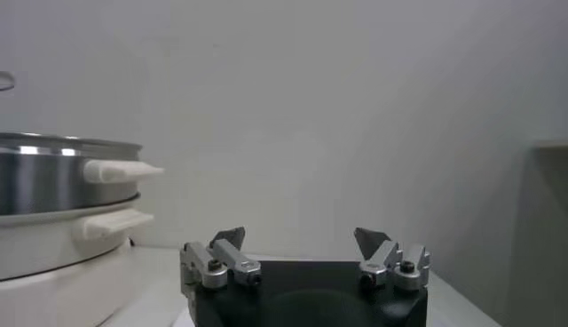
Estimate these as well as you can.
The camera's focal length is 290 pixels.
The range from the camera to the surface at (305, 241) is 66.2 cm.
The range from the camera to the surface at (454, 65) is 63.9 cm.
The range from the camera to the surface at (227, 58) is 65.0 cm.
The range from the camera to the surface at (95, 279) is 35.0 cm.
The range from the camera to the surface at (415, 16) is 63.5 cm.
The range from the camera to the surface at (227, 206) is 66.3 cm.
